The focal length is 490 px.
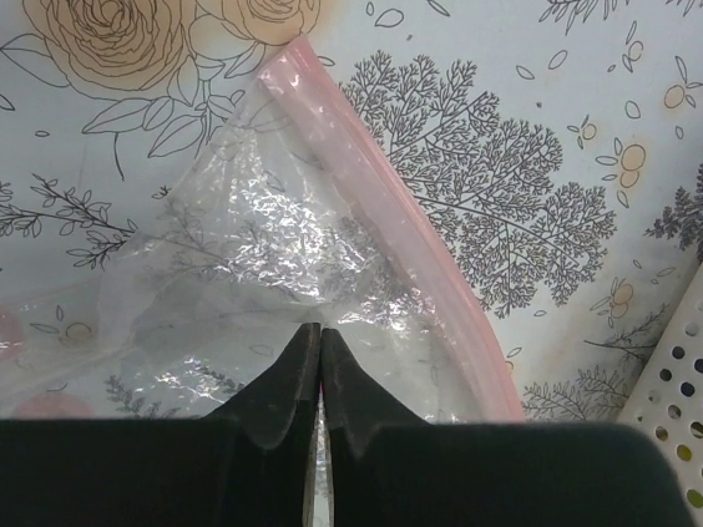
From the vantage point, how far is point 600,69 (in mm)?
169

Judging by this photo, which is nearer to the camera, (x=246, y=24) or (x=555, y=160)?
(x=246, y=24)

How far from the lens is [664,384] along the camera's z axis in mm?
210

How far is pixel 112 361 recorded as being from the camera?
0.15 meters

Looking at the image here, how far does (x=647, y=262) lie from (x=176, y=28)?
0.20 metres

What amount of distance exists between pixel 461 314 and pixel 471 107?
0.248 feet

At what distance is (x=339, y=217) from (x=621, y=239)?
0.12m

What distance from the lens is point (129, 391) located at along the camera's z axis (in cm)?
15.9

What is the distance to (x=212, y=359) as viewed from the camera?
0.16 m

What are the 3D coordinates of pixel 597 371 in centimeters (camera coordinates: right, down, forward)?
(11.3, 5.0, 22.8)

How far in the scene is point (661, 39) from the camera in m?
0.17

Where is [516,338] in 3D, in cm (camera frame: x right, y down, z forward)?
(6.8, 3.1, 20.4)

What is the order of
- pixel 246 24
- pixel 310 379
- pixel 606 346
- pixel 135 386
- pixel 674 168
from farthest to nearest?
pixel 606 346 > pixel 674 168 > pixel 135 386 > pixel 246 24 > pixel 310 379

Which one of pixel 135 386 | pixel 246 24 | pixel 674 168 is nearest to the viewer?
pixel 246 24

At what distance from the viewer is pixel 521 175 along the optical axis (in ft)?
0.57

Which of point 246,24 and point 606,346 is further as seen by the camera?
point 606,346

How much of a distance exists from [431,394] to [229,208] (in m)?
0.11

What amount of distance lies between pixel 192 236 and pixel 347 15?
77 mm

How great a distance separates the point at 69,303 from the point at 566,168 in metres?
0.17

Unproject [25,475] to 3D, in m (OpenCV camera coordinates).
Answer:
(-0.021, 0.014, 0.030)

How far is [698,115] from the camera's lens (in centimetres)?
18.9

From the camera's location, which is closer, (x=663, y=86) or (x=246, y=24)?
(x=246, y=24)

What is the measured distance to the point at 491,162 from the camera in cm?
16.9
